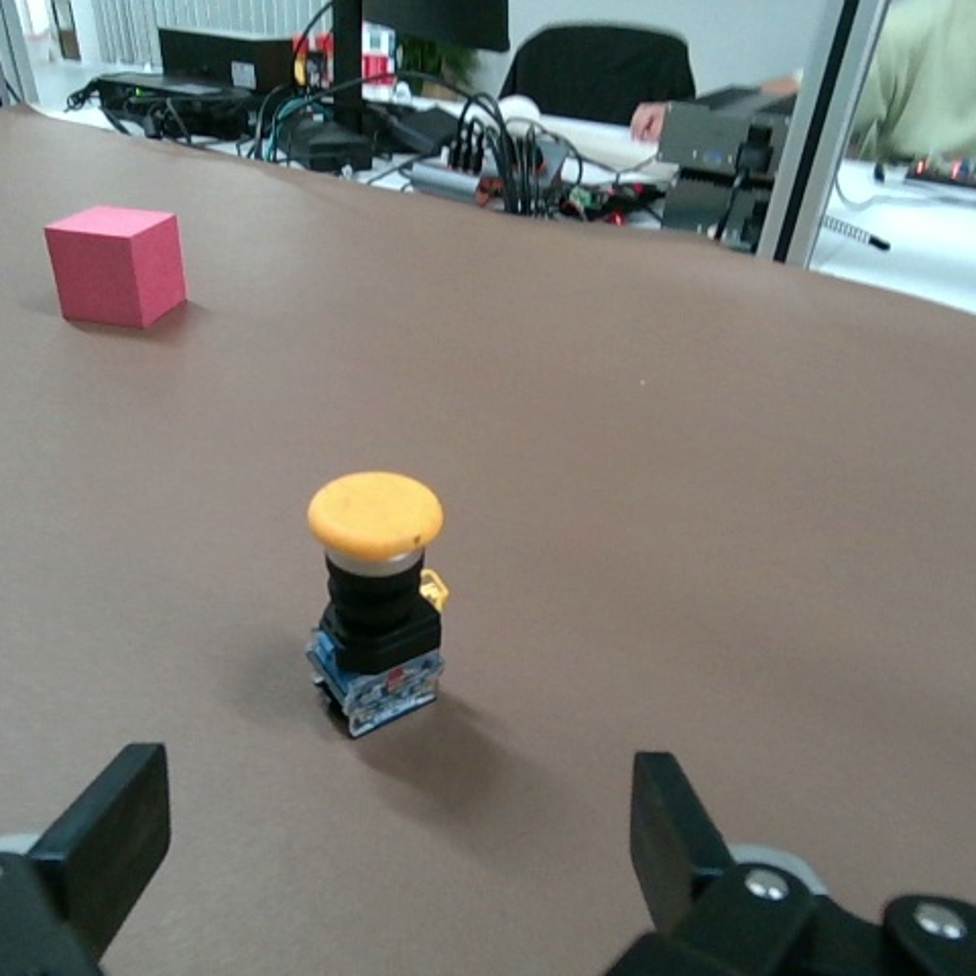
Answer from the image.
Input: depth of the red cube
[millimetres] Tell me briefly.
Output: The estimated depth of the red cube from the camera is 483 mm.
Input: Am I right that the red cube is wider than 40 mm?
Output: Yes.
